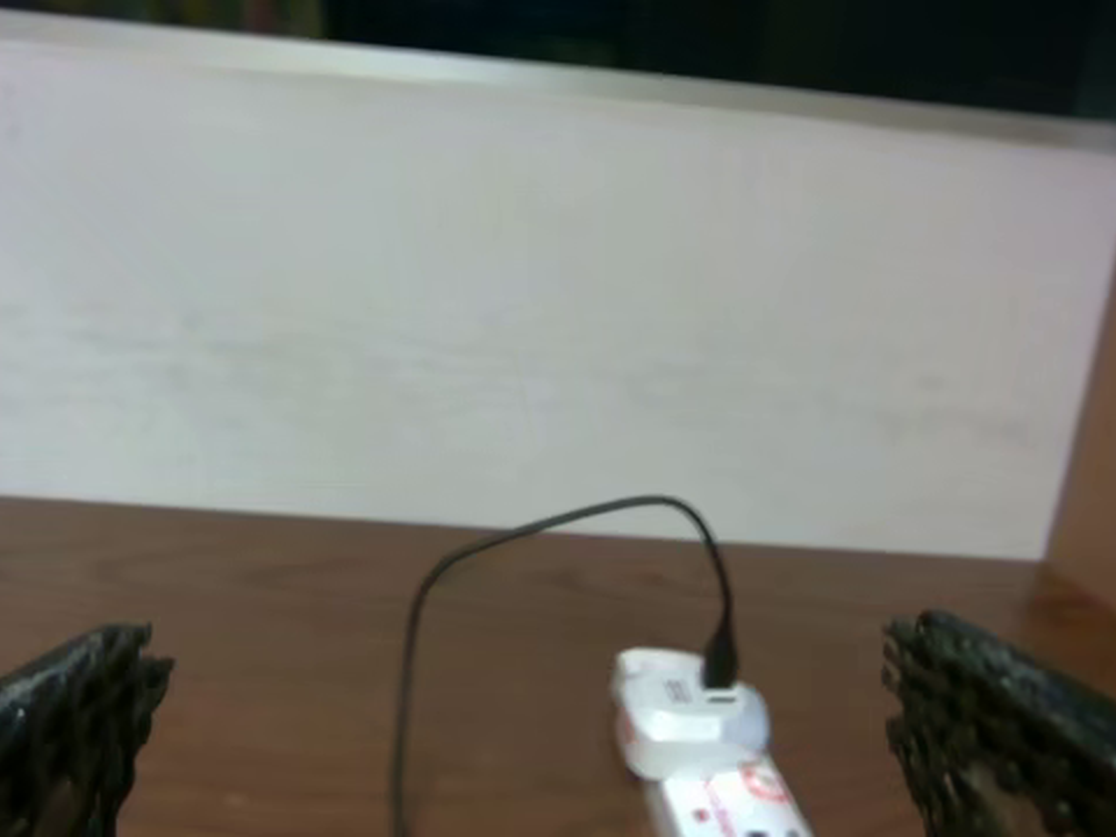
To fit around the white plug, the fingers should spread 2.7 inches.
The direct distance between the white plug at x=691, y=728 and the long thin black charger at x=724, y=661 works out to 1.5 inches.
